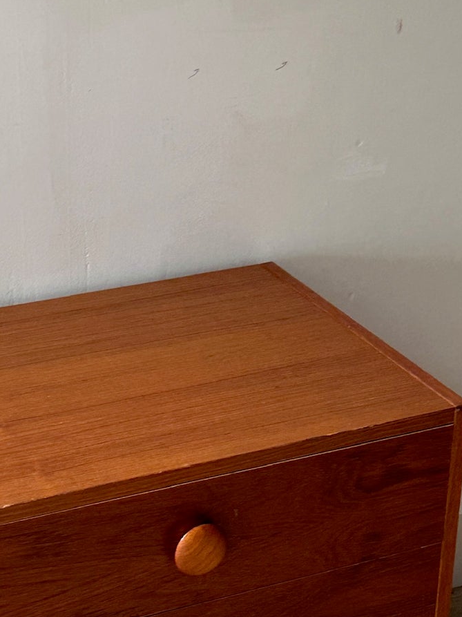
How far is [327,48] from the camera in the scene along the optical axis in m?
1.50

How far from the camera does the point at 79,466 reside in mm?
1102

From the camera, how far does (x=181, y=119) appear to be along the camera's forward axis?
4.76ft

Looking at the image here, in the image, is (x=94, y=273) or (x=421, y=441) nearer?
(x=421, y=441)

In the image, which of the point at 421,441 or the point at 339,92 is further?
the point at 339,92

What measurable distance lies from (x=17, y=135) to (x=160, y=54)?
169 millimetres

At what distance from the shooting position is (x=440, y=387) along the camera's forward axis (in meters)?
1.27

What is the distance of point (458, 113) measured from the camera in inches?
63.5

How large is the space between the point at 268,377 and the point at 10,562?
1.03 feet

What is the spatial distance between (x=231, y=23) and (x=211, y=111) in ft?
0.30

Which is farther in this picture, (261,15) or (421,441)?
(261,15)

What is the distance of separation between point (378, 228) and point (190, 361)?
408 millimetres

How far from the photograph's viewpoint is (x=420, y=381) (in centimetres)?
128

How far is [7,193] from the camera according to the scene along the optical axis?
1.39 m

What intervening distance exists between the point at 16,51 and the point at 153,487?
480 millimetres

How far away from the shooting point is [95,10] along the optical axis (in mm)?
1365

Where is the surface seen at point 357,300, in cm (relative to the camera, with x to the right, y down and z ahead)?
(15, -1, 163)

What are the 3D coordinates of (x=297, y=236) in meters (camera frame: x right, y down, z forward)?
(0.07, -0.08, 1.56)

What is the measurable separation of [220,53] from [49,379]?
1.36 ft

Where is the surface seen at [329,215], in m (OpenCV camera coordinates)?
(0.11, -0.11, 1.57)

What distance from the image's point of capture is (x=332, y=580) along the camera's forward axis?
49.4 inches
